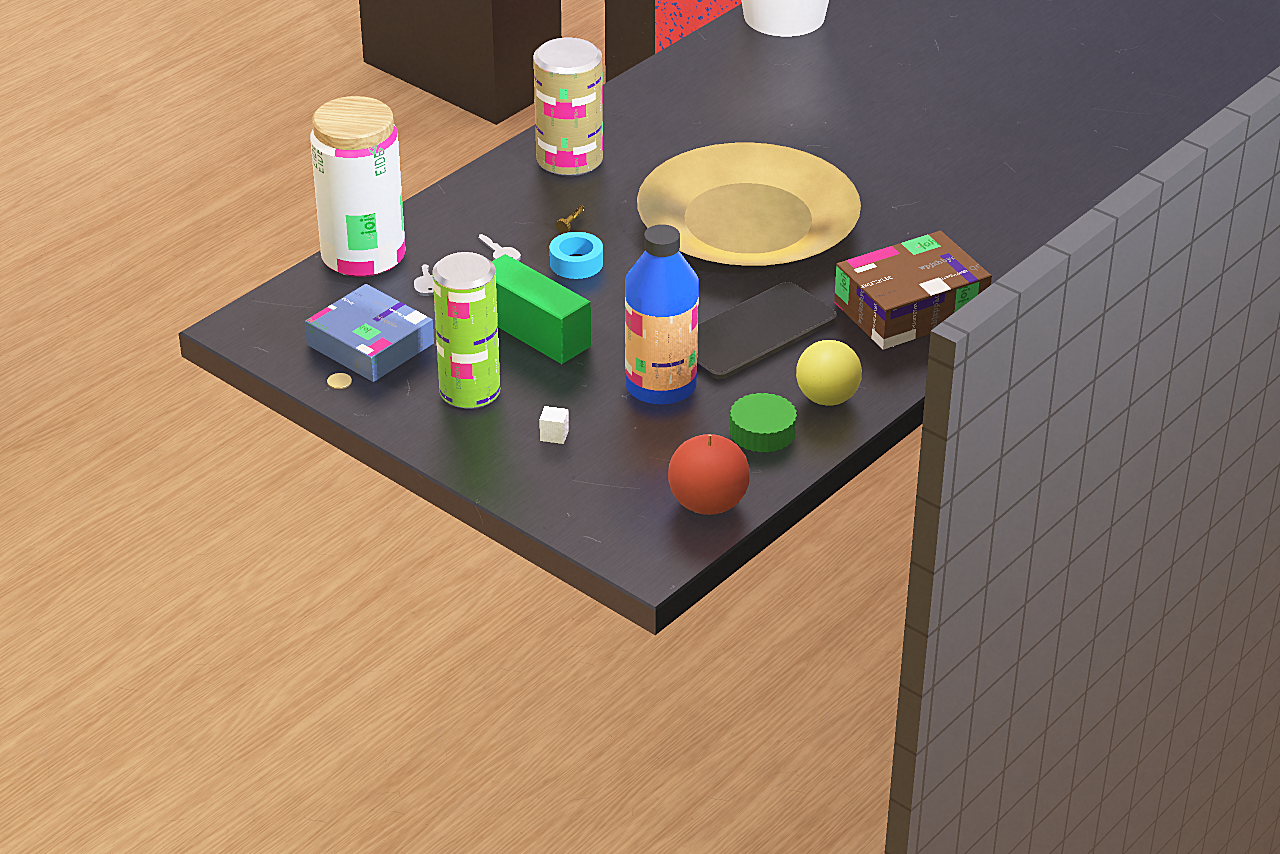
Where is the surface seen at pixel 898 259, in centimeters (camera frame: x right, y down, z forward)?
(23.4, -15.2, 232.9)

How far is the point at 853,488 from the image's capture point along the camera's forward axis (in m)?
3.54

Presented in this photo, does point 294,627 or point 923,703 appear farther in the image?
point 294,627

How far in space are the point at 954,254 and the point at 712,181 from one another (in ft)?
0.93

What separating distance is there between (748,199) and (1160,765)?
66.0cm

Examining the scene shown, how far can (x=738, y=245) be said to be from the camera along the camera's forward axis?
241.8 centimetres

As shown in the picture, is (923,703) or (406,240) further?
(406,240)

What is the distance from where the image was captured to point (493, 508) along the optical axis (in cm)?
212.2

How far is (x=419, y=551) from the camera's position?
343.1 cm

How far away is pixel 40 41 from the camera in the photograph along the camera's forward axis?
14.755ft

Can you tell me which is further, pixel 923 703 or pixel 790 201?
pixel 790 201

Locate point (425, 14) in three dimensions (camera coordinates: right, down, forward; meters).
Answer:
(-0.356, -0.684, 4.260)

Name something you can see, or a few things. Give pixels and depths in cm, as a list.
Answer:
- can [568, 106]: 246.6 cm
- cap [763, 422]: 218.0 cm

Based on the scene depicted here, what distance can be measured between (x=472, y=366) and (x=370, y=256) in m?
0.23

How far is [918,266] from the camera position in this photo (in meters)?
2.32

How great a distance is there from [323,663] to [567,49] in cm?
108.4

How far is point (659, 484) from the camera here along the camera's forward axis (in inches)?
84.52

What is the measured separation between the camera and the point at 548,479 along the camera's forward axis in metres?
2.15
